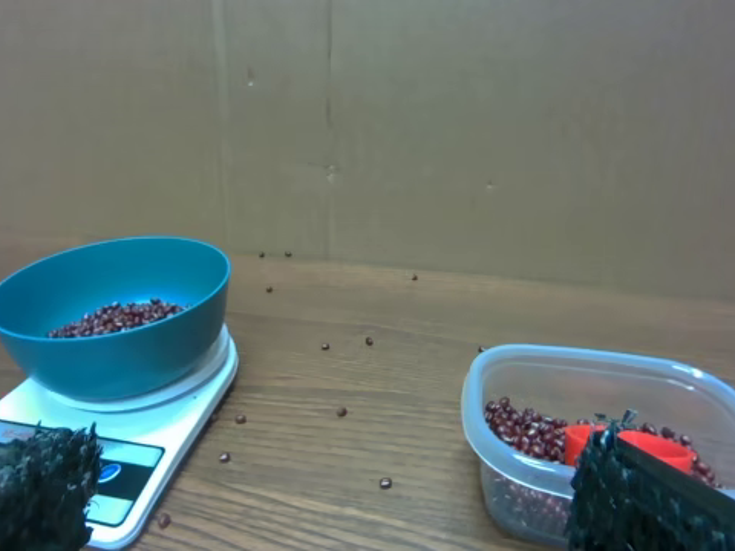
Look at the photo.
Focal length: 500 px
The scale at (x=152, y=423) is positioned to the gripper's left.
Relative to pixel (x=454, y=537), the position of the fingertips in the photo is higher.
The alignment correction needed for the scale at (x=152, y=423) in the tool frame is 13 centimeters left and 16 centimeters down.
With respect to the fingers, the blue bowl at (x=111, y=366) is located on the left.
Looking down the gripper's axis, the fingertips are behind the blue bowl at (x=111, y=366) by 18 centimeters.
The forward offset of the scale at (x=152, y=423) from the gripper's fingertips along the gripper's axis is 19 centimeters.
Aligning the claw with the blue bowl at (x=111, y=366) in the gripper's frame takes 14 centimeters left and 11 centimeters down.
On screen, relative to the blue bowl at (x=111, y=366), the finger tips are lower.
